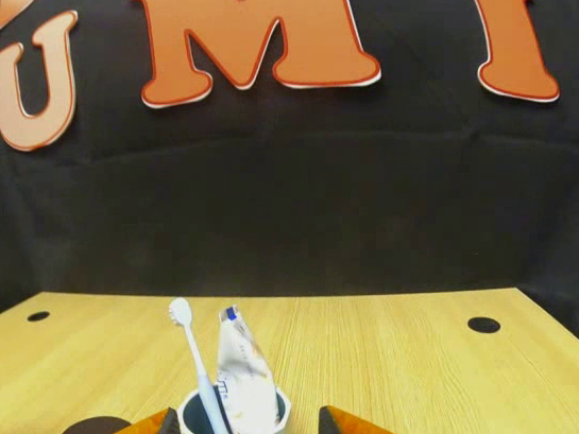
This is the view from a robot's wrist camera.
What's the distance to point (x=287, y=268) from the camera position? (in cm) Return JSON.
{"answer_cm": 60.2}

Farther one, the desk at (x=410, y=385) or point (x=422, y=106)? Return JSON.
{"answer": "point (x=422, y=106)"}

what is distance of point (x=482, y=136) to the camera
(in cm) Return JSON.
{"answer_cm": 47.3}

Guess how far point (x=140, y=217) is from the lens. (in cm) Return JSON.
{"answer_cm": 60.8}

